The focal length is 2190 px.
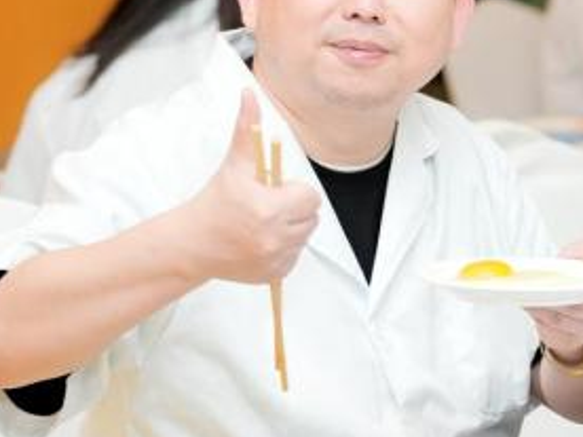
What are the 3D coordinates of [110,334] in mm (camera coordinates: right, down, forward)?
(-157, 101, 1925)

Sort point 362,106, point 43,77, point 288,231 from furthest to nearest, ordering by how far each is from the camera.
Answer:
1. point 43,77
2. point 362,106
3. point 288,231

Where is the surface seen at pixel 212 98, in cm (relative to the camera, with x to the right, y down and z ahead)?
(-8, -12, 218)

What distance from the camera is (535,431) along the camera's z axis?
2.77 m

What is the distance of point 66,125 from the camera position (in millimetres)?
3787

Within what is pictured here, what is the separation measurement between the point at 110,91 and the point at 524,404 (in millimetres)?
1626

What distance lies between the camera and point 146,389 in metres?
2.15

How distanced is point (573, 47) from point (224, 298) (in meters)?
4.41

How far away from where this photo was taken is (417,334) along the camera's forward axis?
2.19 metres

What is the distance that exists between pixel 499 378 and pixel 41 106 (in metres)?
1.77

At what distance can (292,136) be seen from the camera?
2152 millimetres

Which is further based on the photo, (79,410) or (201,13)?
(201,13)

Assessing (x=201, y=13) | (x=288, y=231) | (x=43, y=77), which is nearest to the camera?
(x=288, y=231)

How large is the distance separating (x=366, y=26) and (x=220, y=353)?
0.34 metres

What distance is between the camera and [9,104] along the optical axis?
5685 millimetres

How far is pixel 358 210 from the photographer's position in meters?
2.23

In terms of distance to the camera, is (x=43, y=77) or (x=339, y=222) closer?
(x=339, y=222)

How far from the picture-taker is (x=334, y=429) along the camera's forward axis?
2.12 meters

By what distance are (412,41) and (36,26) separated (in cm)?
359

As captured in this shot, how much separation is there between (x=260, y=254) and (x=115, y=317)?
0.19 meters

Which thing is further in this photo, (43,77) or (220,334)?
(43,77)

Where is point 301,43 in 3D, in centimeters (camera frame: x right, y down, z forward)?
(1, -17, 207)

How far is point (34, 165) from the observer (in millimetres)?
3854
